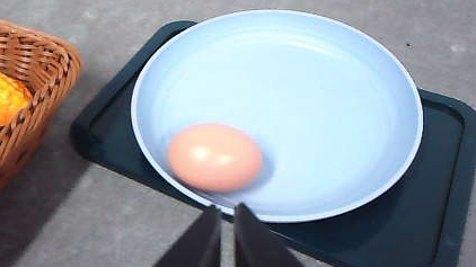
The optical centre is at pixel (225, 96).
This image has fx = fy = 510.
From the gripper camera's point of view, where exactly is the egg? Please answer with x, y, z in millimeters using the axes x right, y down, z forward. (-5, 35, 303)
